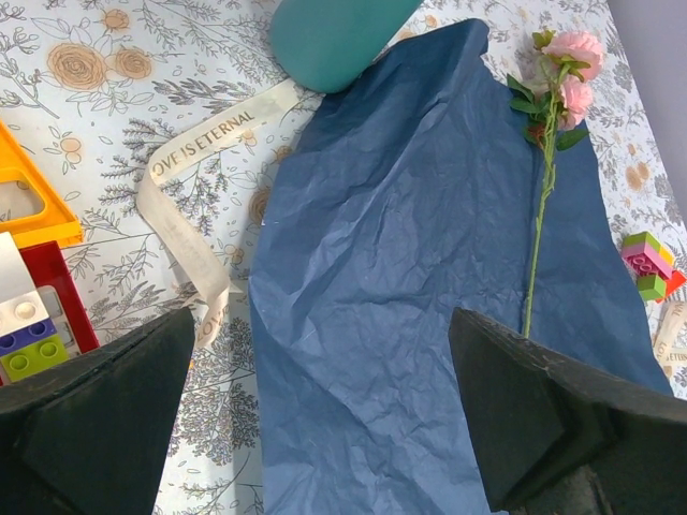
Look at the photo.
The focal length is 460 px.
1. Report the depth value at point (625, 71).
80.1 cm
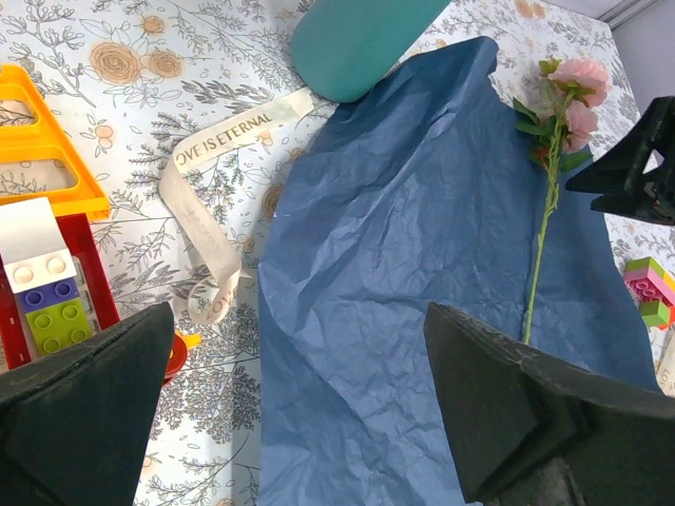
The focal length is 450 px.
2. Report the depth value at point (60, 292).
26.3 cm
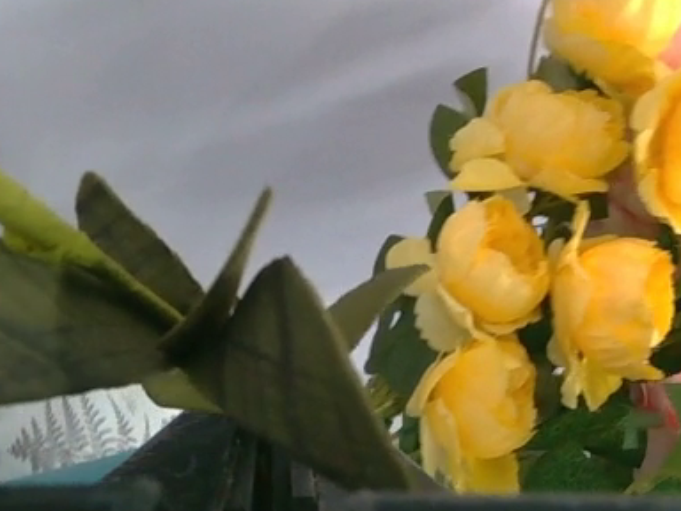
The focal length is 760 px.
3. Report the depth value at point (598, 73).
28.4 cm
